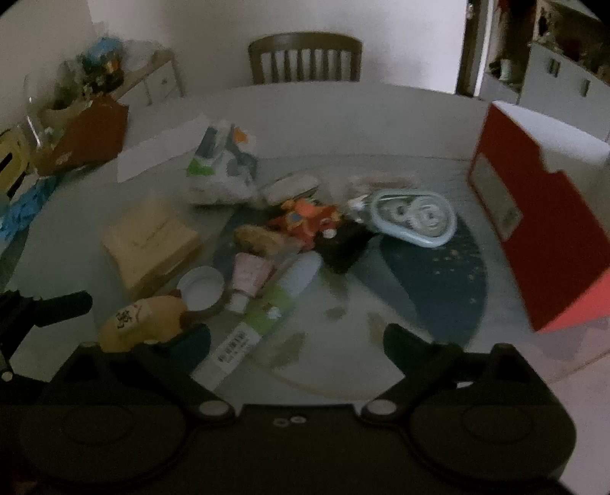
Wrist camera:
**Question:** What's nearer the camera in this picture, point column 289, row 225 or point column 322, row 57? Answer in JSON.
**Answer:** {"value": "point column 289, row 225"}

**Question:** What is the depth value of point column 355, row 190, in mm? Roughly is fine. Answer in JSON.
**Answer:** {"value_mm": 255}

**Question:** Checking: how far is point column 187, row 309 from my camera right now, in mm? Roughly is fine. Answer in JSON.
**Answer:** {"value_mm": 187}

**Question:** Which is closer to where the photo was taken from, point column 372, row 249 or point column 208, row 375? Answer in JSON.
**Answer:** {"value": "point column 208, row 375"}

